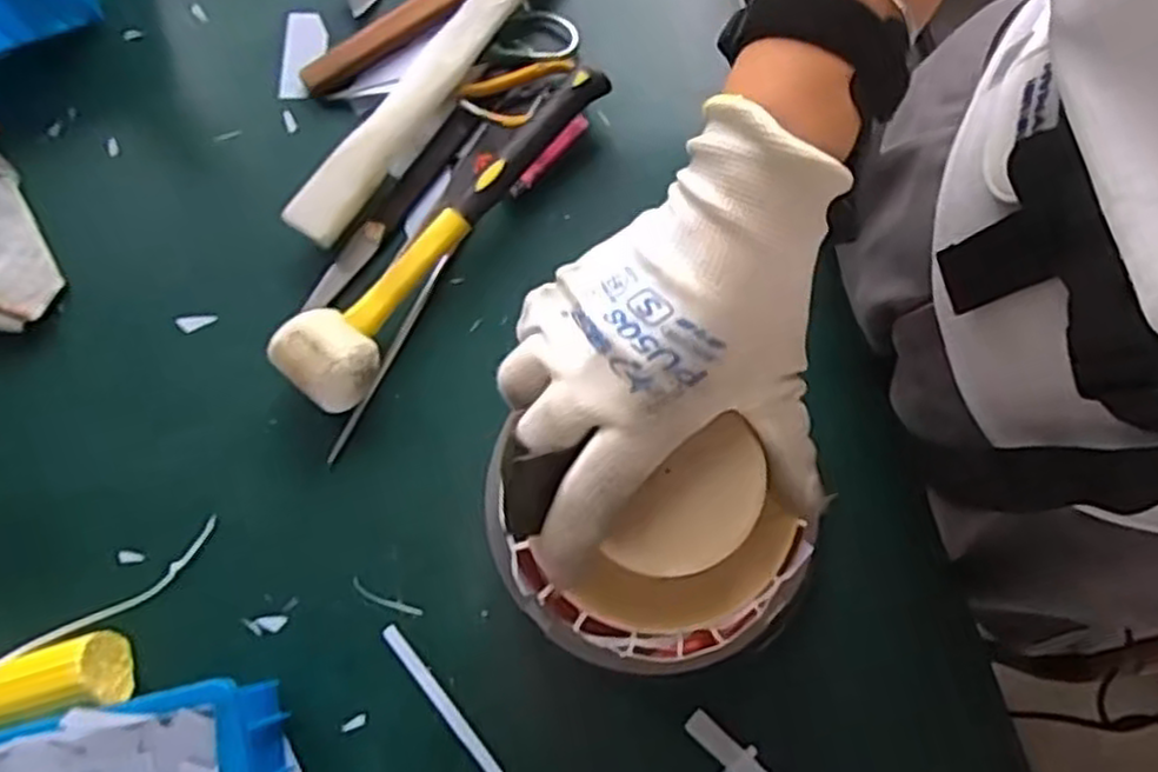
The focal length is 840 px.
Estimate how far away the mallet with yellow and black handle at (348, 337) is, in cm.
56.2
